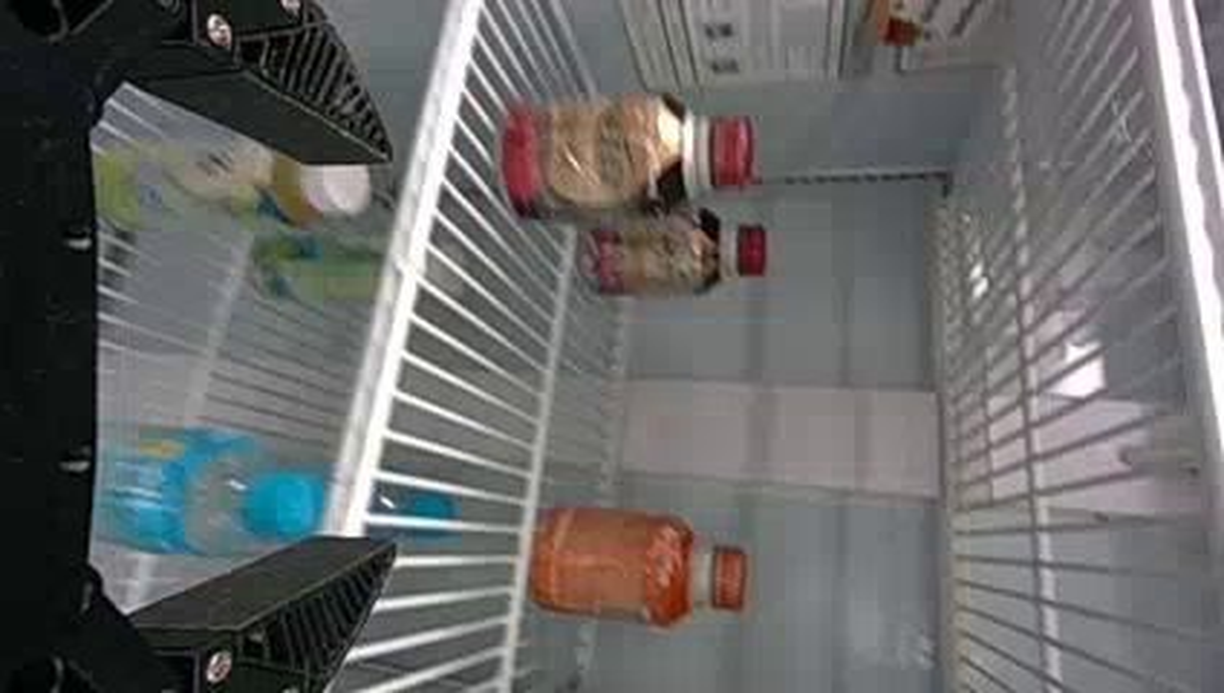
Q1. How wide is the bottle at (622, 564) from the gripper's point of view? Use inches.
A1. 2.4in

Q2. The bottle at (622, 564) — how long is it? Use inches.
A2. 5.0in

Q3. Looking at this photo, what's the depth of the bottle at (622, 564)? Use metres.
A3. 0.364m

